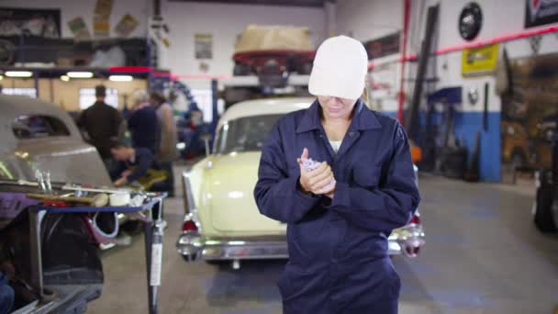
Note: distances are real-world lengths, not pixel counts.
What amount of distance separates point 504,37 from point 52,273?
32.6ft

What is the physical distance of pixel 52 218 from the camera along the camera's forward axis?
10.8ft

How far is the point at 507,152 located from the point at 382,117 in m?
9.52

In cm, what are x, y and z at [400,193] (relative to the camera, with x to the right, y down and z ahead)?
(43, 13, 174)

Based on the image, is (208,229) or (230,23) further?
(230,23)

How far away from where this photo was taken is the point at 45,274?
3322 mm

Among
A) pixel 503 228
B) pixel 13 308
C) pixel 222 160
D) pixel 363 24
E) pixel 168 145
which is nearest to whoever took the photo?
pixel 13 308

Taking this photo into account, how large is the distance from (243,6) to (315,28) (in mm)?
3154

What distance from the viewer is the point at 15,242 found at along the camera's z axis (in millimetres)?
3443

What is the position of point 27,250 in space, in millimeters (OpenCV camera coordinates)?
(-1740, 646, 3400)

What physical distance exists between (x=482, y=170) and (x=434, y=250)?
620 centimetres

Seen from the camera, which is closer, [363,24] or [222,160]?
[222,160]

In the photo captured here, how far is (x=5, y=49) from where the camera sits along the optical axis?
14.9 meters

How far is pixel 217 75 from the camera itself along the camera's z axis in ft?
65.3

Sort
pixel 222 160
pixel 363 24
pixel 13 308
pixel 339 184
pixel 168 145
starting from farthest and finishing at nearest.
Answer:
pixel 363 24
pixel 168 145
pixel 222 160
pixel 13 308
pixel 339 184

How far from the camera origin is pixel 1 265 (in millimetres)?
3400

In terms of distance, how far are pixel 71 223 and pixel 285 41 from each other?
656 cm

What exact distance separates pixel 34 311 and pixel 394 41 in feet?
46.3

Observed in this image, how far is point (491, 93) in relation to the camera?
10789 mm

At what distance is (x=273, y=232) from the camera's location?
162 inches

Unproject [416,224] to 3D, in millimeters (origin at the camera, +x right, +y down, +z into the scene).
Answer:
(1178, 579, 4211)

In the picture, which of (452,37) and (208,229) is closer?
(208,229)

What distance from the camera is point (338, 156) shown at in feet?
5.89
